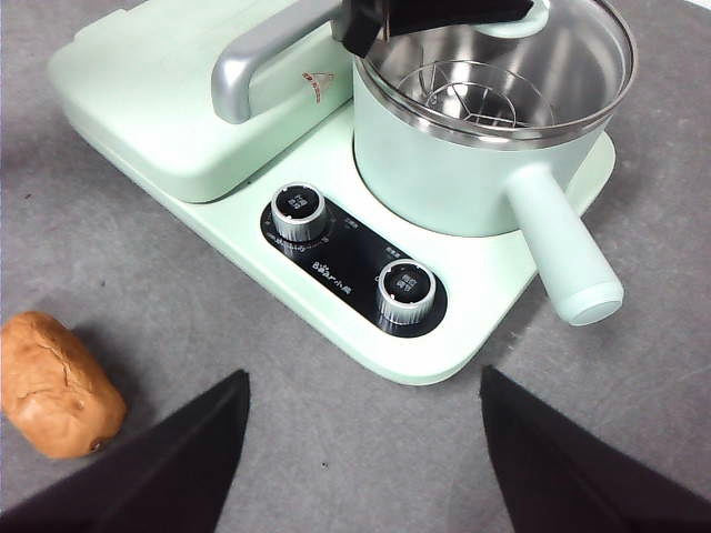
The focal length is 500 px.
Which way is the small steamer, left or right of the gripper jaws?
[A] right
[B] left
A
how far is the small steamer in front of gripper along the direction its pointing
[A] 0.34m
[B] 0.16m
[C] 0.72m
B
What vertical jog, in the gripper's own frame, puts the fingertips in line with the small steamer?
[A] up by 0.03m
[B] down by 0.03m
A
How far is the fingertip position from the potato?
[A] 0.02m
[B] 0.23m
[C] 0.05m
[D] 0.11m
B
